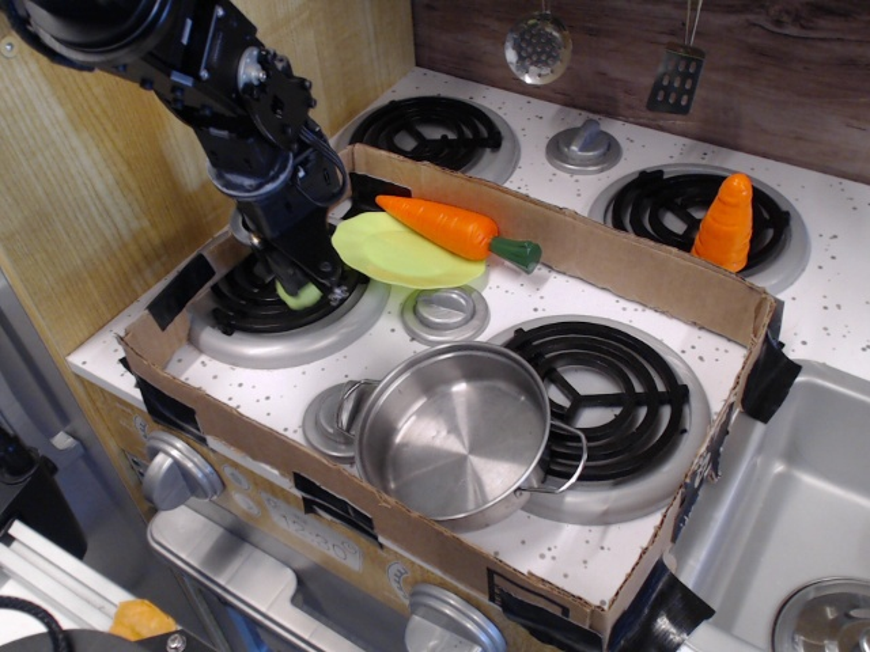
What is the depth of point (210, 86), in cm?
29.3
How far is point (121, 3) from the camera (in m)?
0.234
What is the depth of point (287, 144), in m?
0.356
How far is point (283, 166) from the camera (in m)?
0.373
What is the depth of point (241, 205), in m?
0.398
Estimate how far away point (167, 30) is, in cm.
24.7
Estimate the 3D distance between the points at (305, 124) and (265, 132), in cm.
3.7
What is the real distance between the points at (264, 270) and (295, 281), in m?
0.053
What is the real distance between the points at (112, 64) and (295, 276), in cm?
18.1
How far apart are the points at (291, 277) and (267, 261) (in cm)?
5.3
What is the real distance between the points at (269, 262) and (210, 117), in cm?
13.3
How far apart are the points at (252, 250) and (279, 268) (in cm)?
3.5
